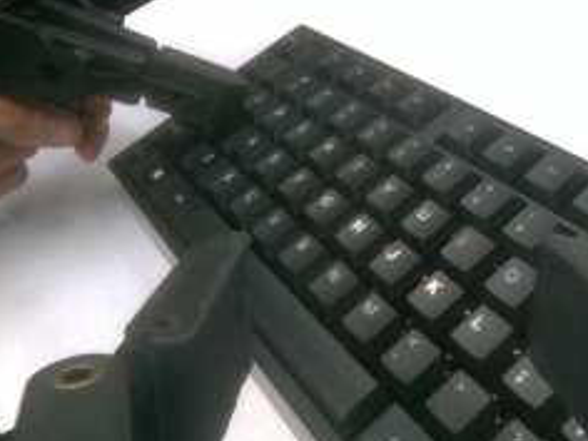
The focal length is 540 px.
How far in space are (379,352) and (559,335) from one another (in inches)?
3.15

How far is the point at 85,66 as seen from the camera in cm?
21.3

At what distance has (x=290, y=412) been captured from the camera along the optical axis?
0.580 feet

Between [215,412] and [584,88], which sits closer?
[215,412]

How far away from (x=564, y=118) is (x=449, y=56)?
0.075 meters

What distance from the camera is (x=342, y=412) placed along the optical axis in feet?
0.496

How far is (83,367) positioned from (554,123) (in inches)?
8.38

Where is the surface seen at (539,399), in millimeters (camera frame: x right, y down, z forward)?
(63, 46, 133)

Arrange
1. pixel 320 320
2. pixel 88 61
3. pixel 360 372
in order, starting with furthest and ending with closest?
pixel 88 61
pixel 320 320
pixel 360 372

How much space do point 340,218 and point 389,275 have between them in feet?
0.110

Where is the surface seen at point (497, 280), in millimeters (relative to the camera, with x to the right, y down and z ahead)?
(61, 18, 158)

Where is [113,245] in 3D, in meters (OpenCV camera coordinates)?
(-0.083, 0.012, 0.259)

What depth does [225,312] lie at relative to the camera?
0.277ft

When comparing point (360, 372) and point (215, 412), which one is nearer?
point (215, 412)

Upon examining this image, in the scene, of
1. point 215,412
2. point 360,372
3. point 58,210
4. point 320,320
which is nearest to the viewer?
point 215,412

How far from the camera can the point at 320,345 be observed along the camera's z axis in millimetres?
168

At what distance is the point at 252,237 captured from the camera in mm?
210

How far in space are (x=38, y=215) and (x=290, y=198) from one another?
0.505 feet

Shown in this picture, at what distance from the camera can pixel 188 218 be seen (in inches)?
8.96

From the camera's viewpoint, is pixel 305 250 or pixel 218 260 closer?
pixel 218 260

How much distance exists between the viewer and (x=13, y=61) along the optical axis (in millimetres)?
210

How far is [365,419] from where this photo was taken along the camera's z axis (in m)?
0.150
